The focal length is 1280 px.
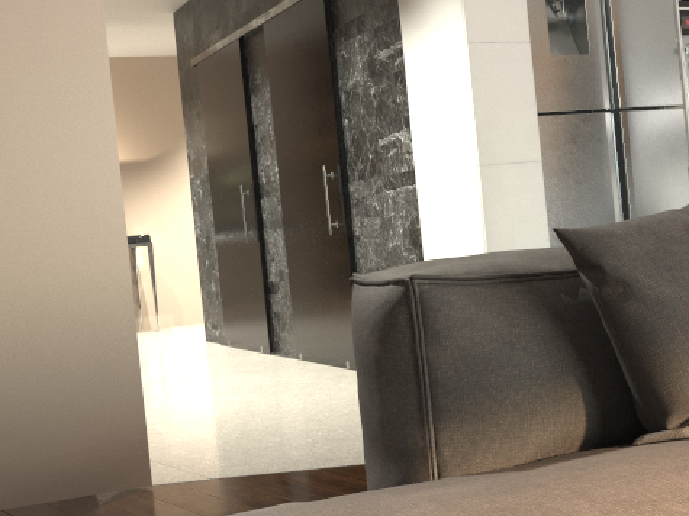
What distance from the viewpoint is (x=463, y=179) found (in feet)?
17.8

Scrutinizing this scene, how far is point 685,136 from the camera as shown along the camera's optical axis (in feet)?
19.4

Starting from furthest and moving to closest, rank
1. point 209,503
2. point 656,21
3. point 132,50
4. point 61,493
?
point 132,50, point 656,21, point 61,493, point 209,503

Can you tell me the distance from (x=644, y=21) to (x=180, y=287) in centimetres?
679

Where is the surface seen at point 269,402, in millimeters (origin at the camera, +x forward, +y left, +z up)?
(5797, 343, -655)

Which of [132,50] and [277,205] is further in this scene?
[132,50]

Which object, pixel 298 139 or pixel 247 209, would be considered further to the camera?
pixel 247 209

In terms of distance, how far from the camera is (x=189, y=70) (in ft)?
30.7

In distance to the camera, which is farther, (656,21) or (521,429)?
(656,21)

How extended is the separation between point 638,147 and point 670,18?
0.65m

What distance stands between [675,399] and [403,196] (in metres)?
4.27

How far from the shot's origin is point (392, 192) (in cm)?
613

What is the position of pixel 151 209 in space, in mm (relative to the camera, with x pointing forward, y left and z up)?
(11664, 1765, 445)

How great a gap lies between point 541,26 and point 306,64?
179 centimetres

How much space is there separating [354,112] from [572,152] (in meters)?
1.35

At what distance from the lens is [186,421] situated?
5.45 metres

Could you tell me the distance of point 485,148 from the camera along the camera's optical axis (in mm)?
5307

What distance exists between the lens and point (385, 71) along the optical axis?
6061 mm

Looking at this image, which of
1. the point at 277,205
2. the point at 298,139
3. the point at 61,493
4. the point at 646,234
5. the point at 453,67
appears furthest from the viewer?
the point at 277,205

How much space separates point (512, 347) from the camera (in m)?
1.87

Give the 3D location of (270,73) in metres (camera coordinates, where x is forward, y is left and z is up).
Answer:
(7.52, 0.44, 1.09)

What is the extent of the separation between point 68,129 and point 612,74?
2.72 meters

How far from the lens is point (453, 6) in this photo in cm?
536
